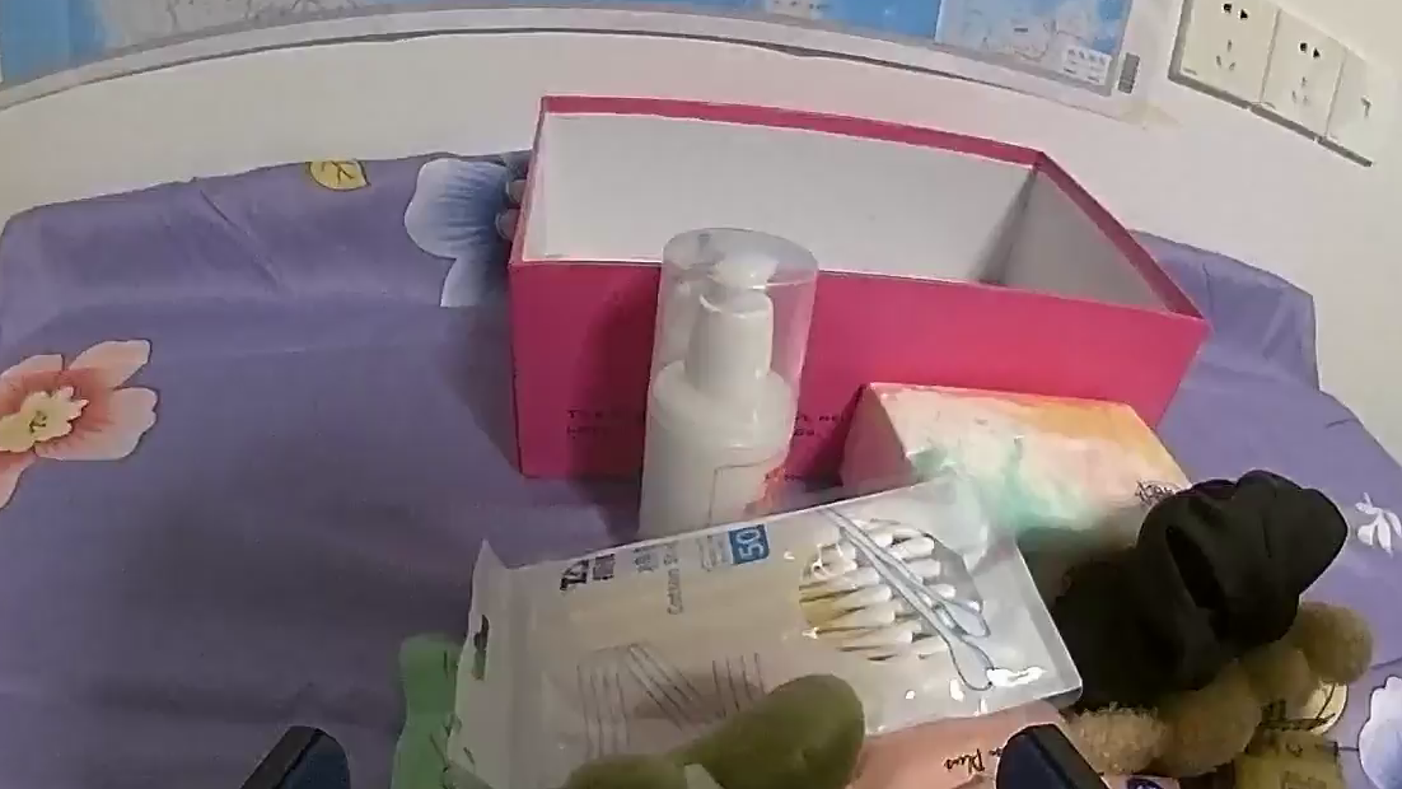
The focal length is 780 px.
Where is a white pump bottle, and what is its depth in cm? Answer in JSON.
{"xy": [724, 388], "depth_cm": 21.7}
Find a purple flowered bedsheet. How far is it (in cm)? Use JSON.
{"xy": [190, 504], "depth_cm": 27.1}
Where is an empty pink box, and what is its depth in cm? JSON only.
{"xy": [853, 323], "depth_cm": 26.3}
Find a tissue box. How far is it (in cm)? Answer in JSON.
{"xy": [1028, 440], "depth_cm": 25.1}
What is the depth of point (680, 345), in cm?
22.1
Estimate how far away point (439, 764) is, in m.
0.195
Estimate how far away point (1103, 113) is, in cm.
42.0
